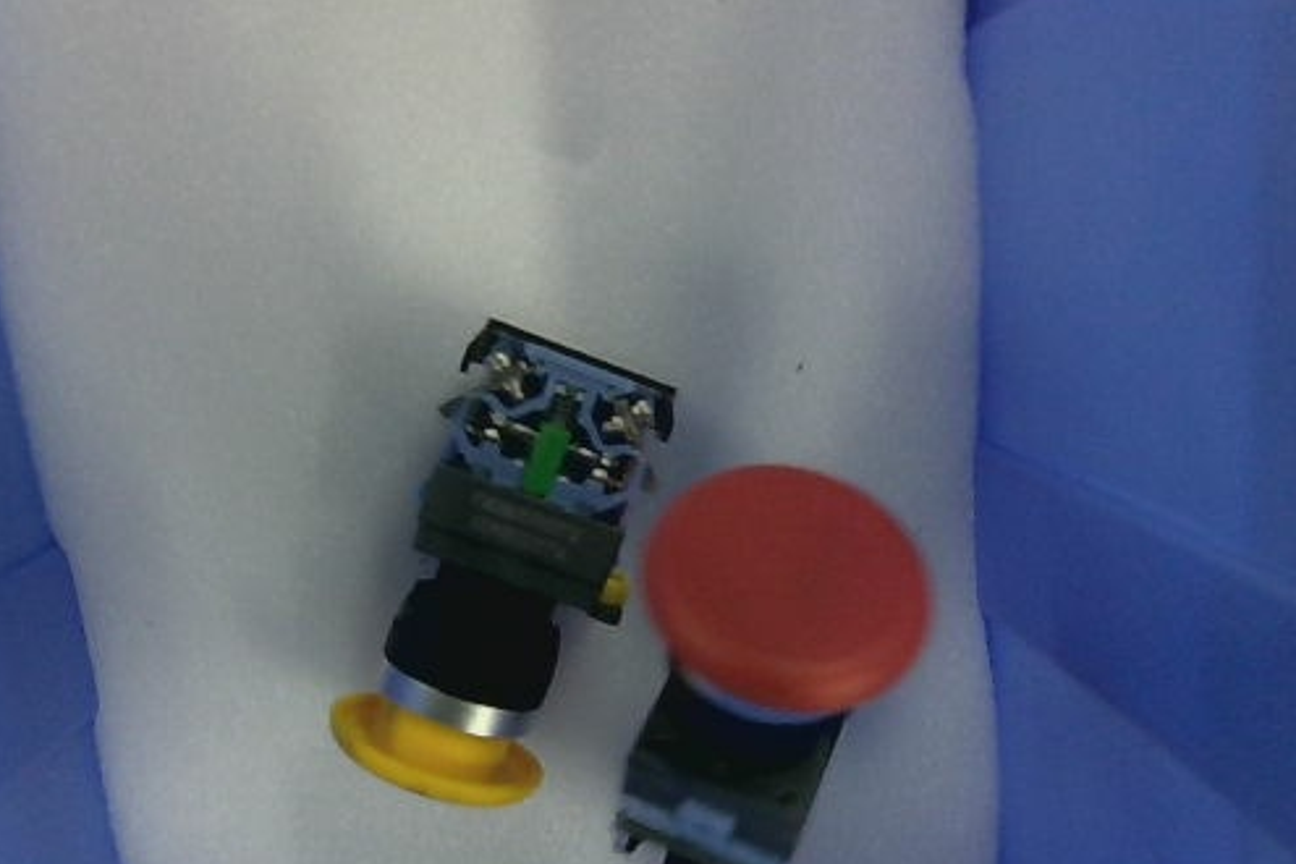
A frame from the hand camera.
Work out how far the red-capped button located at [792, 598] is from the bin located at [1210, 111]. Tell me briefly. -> roughly 8.5 centimetres
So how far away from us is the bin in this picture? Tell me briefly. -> Roughly 14.9 centimetres.
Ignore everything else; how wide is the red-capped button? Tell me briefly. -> Best guess: 4.5 centimetres.
